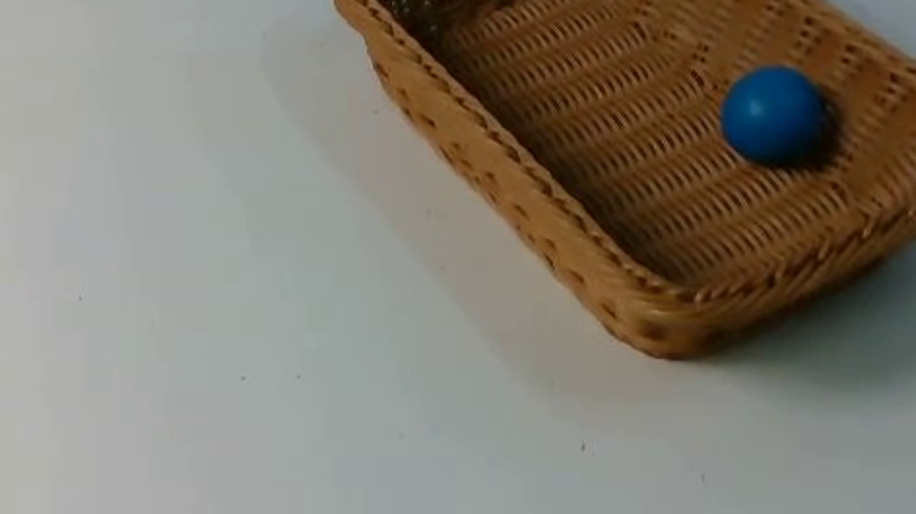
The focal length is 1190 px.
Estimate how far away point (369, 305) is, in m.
0.516
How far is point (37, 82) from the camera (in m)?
0.624
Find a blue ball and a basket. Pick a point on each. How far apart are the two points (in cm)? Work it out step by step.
Blue ball: pixel (773, 105), depth: about 54.3 cm
Basket: pixel (557, 20), depth: about 64.7 cm
Difference across the image: about 10.2 cm
Depth difference = 64.7 - 54.3 = 10.4 cm
Straight-line distance = sqrt(difference across the image^2 + depth difference^2) = sqrt(10.2^2 + 10.4^2) = 14.6 cm
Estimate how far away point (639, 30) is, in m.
0.640
